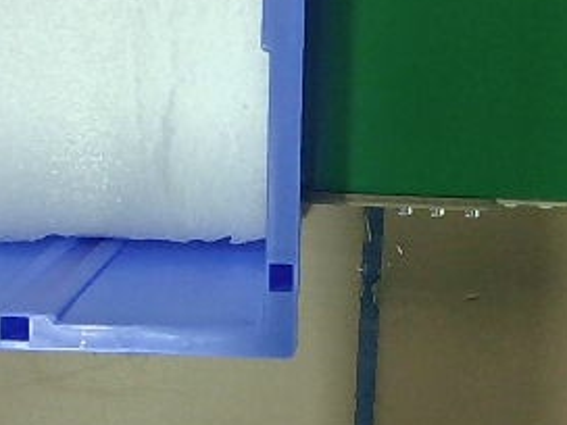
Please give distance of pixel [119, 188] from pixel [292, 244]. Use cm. 13.3 cm
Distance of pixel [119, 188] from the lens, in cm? 44.8 cm
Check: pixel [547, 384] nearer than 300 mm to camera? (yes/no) no
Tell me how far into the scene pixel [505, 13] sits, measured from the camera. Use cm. 39.7 cm
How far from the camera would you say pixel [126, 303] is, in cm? 37.5 cm
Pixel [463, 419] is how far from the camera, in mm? 499 mm
